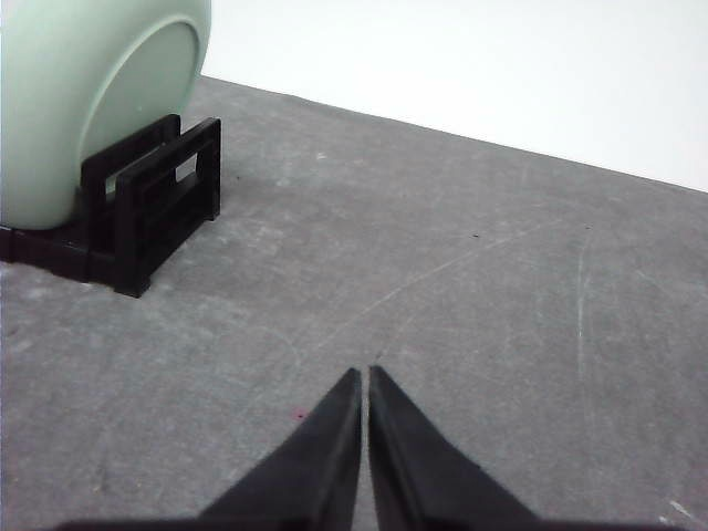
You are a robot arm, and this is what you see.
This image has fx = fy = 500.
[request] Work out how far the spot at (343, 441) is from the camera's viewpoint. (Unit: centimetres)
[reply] 8.7
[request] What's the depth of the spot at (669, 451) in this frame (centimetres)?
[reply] 27.9
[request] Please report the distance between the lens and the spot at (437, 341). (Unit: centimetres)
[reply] 32.3
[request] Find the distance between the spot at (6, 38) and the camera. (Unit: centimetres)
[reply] 20.7
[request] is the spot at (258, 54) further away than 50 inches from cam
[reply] No
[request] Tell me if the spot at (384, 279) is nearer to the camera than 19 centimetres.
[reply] No
